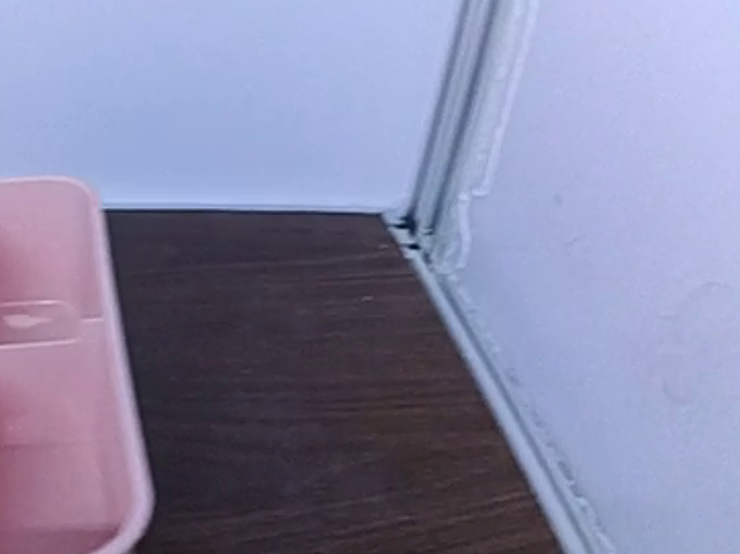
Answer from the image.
In this image, the depth of the surface at 714,189 is roughly 337 mm.
The estimated depth of the surface at 373,109 from the camera is 545 mm.
The distance between the lens and the surface at 497,454 is 367 mm.
Of the surface at 342,295 and the surface at 117,346, the lower depth value goes to the surface at 117,346.
The distance separating the surface at 117,346 and the surface at 272,375 is roughly 143 mm.
